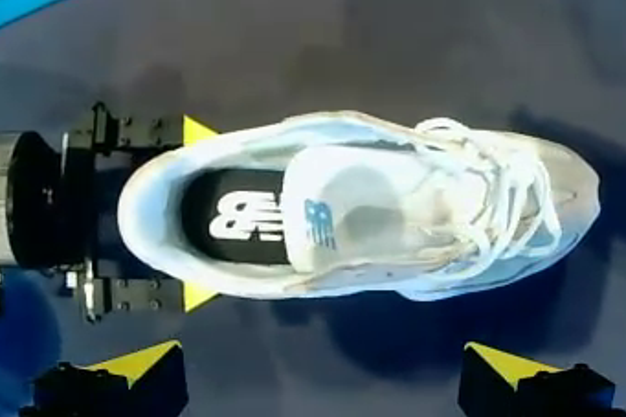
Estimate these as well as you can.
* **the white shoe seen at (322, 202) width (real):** 3 inches
